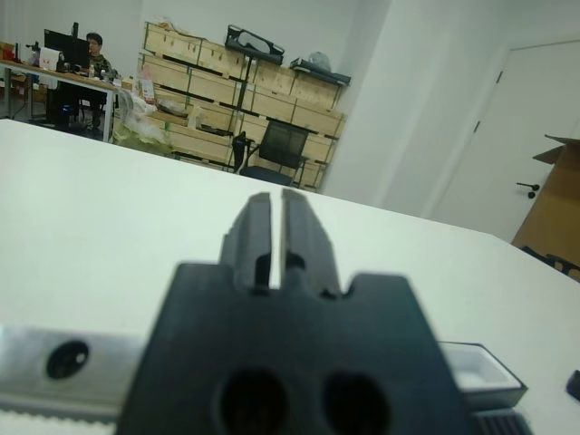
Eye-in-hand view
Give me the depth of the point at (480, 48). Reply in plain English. The depth of the point at (480, 48) is 235.8cm.
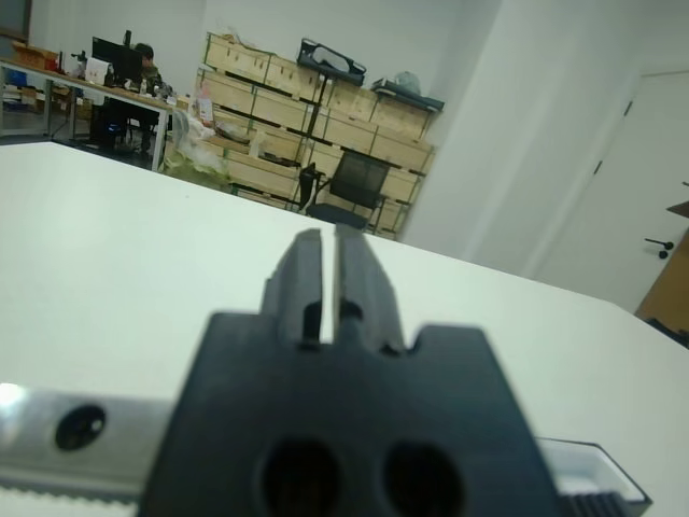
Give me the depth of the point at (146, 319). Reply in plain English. The depth of the point at (146, 319) is 24.4cm.
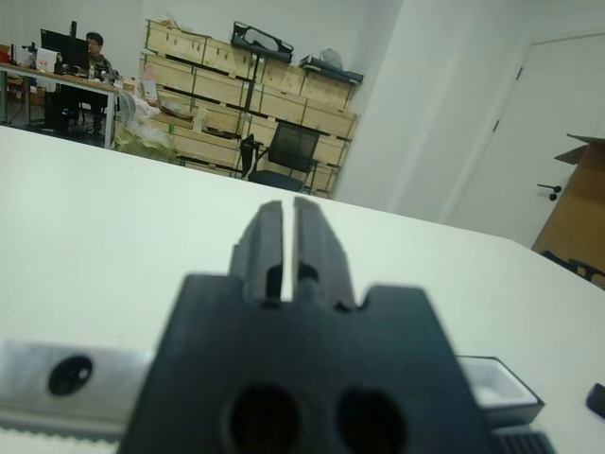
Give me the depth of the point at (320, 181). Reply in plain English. The depth of the point at (320, 181) is 277.9cm.
